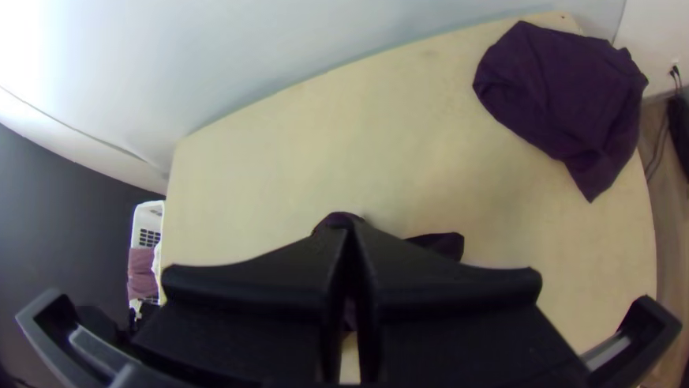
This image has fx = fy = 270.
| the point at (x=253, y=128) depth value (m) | 0.62 |
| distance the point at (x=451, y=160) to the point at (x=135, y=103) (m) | 0.88 |
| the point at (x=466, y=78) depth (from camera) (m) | 0.38 |
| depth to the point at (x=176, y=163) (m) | 0.82 |
